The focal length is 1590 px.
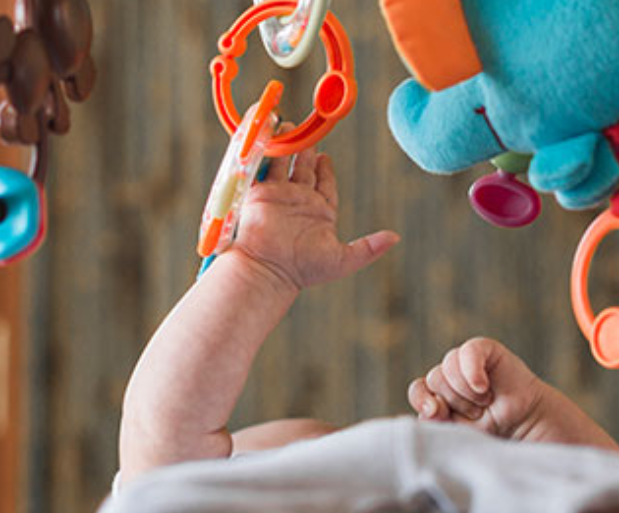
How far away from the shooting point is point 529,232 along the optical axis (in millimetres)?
2058

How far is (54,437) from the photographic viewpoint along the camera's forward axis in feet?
6.26

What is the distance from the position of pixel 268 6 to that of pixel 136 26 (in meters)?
1.24

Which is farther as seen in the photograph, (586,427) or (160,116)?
(160,116)

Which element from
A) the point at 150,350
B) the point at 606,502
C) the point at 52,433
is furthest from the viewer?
the point at 52,433

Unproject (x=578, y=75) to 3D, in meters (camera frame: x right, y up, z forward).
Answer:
(0.10, 0.07, 0.61)

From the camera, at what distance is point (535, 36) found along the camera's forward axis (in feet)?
2.02

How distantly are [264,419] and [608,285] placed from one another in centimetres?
51

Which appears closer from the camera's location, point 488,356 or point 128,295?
point 488,356

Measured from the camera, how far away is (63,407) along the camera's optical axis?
6.25 feet

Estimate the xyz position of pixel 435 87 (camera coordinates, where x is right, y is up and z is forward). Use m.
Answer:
(0.05, 0.06, 0.61)

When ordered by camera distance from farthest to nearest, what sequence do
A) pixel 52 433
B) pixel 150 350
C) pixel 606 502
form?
pixel 52 433 → pixel 150 350 → pixel 606 502

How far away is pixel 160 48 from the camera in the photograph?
6.41ft

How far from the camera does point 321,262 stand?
2.33 ft

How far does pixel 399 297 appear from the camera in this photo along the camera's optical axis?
202cm

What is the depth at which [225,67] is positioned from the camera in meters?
0.75

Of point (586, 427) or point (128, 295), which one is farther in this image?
point (128, 295)

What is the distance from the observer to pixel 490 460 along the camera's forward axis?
1.88 ft

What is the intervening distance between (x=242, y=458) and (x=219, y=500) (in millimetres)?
61

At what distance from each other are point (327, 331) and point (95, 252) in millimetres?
304

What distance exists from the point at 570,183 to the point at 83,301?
133 cm

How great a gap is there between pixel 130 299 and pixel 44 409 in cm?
17

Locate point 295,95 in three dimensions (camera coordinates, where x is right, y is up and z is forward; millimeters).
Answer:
(-17, 198, 1947)
